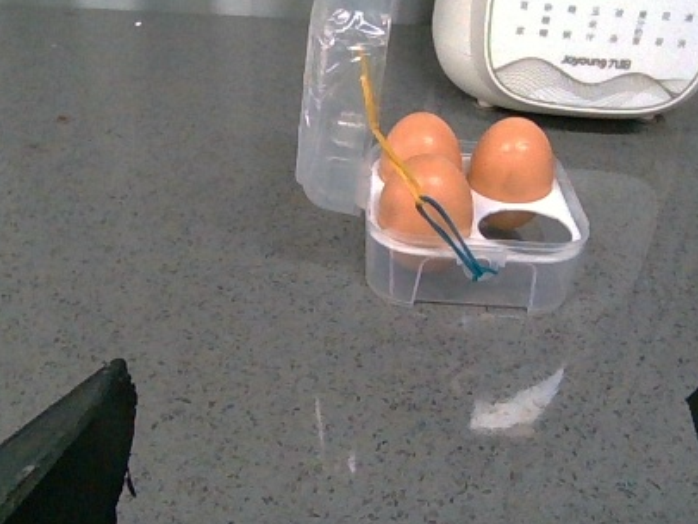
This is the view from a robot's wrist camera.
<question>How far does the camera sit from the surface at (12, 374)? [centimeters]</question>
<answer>27.3 cm</answer>
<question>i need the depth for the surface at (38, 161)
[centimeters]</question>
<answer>43.2 cm</answer>
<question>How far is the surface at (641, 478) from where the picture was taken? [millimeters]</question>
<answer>245 mm</answer>
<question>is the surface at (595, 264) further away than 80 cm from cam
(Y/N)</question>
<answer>N</answer>
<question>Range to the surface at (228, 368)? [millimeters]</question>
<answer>282 mm</answer>
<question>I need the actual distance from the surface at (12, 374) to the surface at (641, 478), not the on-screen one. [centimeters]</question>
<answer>24.1 cm</answer>
